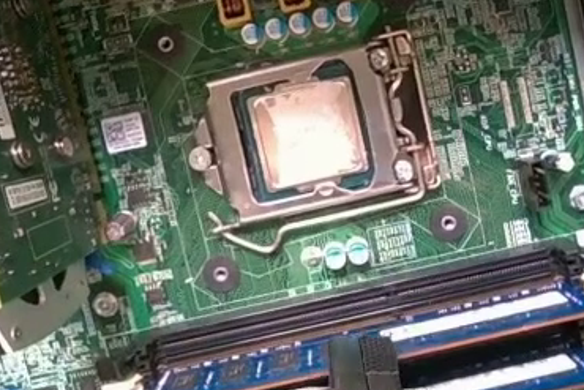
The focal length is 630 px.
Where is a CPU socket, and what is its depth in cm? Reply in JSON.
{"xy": [302, 138], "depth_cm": 19.4}
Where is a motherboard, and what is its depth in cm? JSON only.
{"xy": [235, 33], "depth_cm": 19.6}
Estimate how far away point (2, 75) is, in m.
0.153
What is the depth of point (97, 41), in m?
0.197
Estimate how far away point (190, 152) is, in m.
0.197
